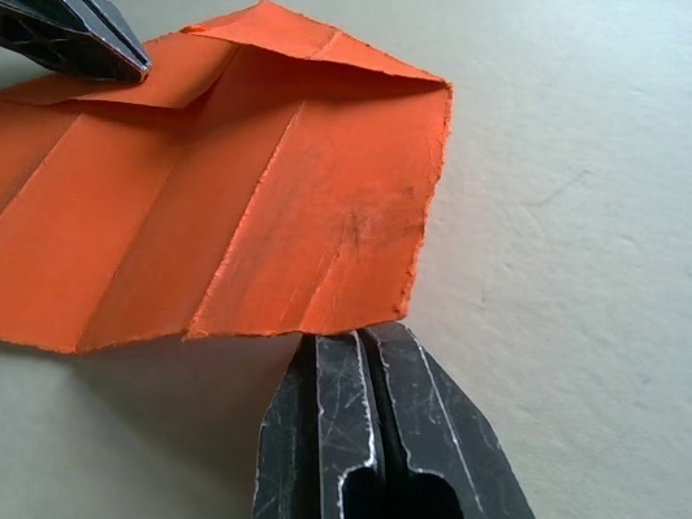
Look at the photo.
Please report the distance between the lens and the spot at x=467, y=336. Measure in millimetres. 104 millimetres
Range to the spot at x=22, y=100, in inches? 6.4 inches
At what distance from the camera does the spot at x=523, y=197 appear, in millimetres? 129 millimetres
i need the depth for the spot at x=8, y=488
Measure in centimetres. 9.3 centimetres
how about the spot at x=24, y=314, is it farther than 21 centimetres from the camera no
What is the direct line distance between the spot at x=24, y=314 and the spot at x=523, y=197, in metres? 0.124 metres
